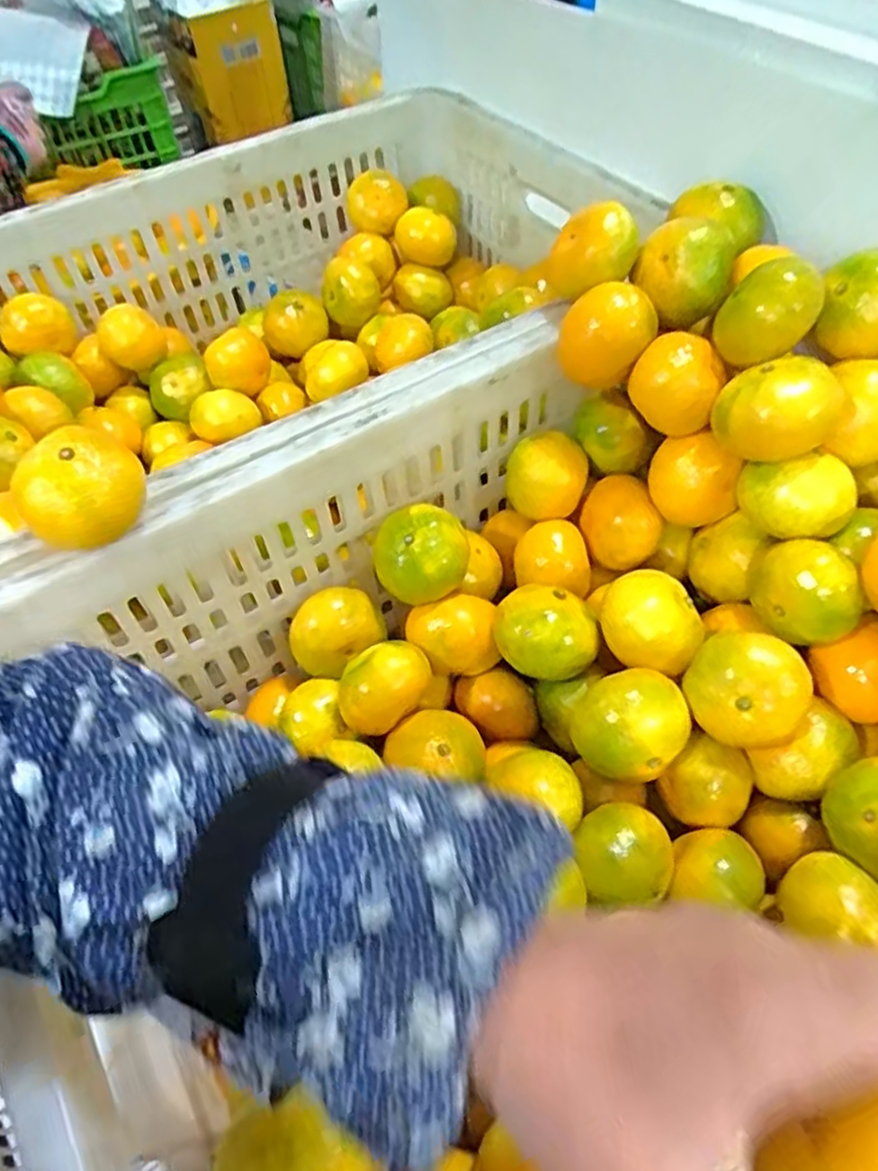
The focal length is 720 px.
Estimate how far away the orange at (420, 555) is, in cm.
49.5
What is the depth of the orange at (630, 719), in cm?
42.2
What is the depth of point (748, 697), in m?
0.392
